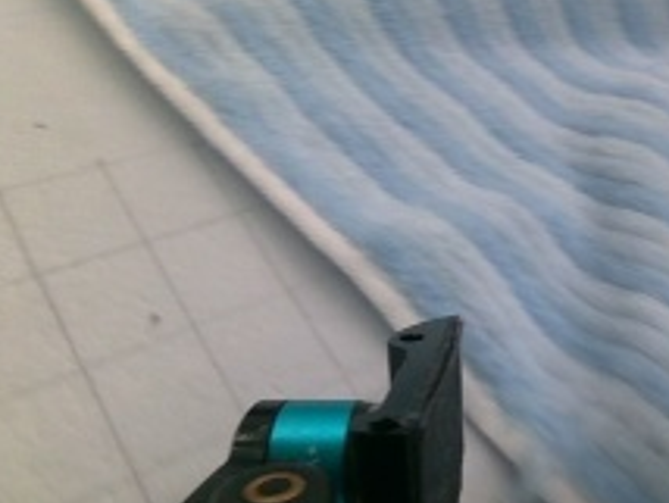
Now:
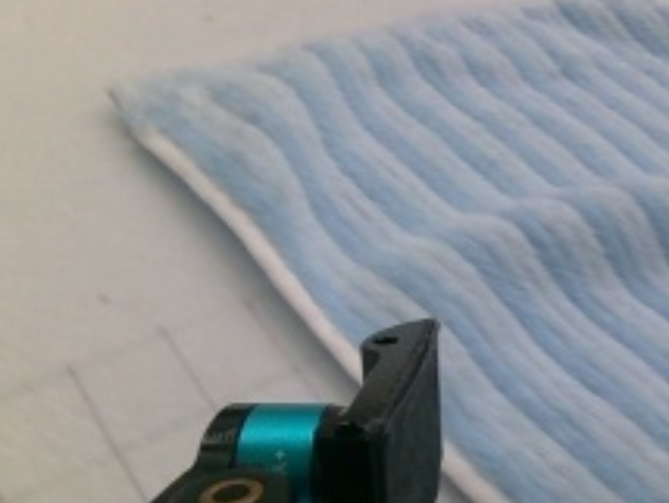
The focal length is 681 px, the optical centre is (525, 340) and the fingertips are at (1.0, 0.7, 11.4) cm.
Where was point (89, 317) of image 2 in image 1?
[20, 140]
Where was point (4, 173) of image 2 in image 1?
out of view
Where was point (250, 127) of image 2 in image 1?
[210, 17]
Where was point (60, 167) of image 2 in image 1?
out of view
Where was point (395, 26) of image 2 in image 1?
out of view
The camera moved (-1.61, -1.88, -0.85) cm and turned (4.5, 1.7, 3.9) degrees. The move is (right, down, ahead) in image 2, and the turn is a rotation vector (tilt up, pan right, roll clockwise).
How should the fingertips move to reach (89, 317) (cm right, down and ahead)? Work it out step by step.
Match in image 1: (20, 140)
Lens distortion: small
Without the rotation = (20, 140) rotated by (-4.5, -1.7, -3.9) degrees = (-13, 228)
Disparity in x = -13 - 89 = -102 px
Pixels from centre = -13 - 525 = -538 px
Depth = (focal length * move right - pixels from centre * move ahead) / disparity = (681 * (-1.61) - (-538) * (-0.85)) / (-102) = (-1096.41 - 457.3) / (-102) = -1553.71 / (-102) = 15.2 cm
Right of the camera = (x - centre x) * depth / focal length = (89 - 525) * 15.2 / 681 = -9.7 cm
Down from the camera = (y - centre y) * depth / focal length = (317 - 340) * 15.2 / 681 = -0.5 cm
Offset = (right, down, depth) - fingertips = (-9.7, -0.5, 15.2) - (1.0, 0.7, 11.4) = (-10.7, -1.2, 3.8) cm
If I closed now, would that point be between the fingertips? no
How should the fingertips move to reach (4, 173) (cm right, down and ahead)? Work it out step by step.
Match in image 1: out of view, so can't triangulate
Depth by eye: about 17.5 cm
Right of the camera: about -13.6 cm
Down from the camera: about -4.4 cm
Offset = (right, down, depth) - fingertips = (-13.6, -4.4, 17.5) - (1.0, 0.7, 11.4) = (-14.6, -5.1, 6.1) cm
If I closed now, would that point be between the fingertips? no
